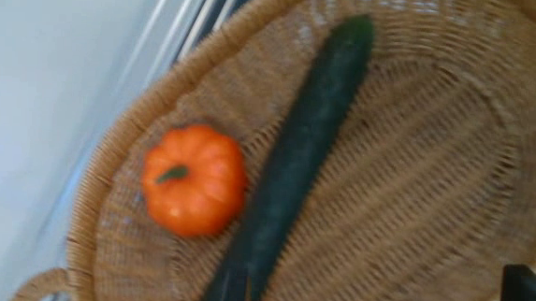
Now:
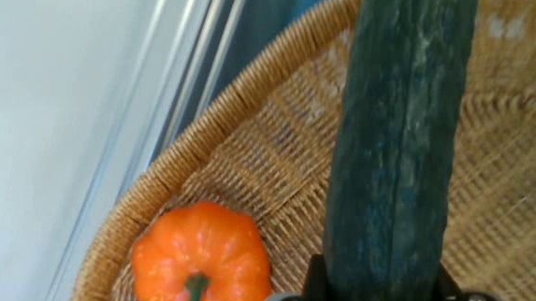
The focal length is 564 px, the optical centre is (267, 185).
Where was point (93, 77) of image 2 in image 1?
[107, 32]
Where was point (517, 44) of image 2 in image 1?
[432, 19]
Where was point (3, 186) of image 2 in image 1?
[25, 109]
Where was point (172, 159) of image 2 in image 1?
[170, 79]
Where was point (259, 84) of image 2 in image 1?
[241, 28]
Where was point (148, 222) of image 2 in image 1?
[147, 129]
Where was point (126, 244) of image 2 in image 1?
[128, 144]
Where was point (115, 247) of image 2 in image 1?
[120, 144]
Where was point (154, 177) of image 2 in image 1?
[155, 91]
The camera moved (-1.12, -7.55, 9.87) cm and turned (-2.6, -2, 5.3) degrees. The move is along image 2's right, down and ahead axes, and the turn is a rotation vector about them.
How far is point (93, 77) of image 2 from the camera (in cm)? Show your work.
In image 1: (107, 32)
Lens distortion: small
Without the rotation = (107, 32) rotated by (2.6, 2, -5.3) degrees = (112, 21)
Parallax in y = 21 - 77 = -56 px
Pixels from centre = 21 - 185 = -164 px
Depth = (focal length × move down - pixels from centre × move ahead) / parallax = (564 × (-7.55) - (-164) × 9.87) / (-56) = (-4258.2 - (-1618.68)) / (-56) = -2639.52 / (-56) = 47.1 cm
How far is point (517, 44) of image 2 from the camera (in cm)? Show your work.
In image 1: (432, 19)
Lens distortion: small
Without the rotation = (432, 19) rotated by (2.6, 2, -5.3) degrees = (439, -27)
Parallax in x = 439 - 517 = -78 px
Pixels from centre = 439 - 267 = 172 px
Depth = (focal length × move right - pixels from centre × move ahead) / parallax = (564 × (-1.12) - 172 × 9.87) / (-78) = (-631.68 - 1697.64) / (-78) = -2329.32 / (-78) = 29.9 cm
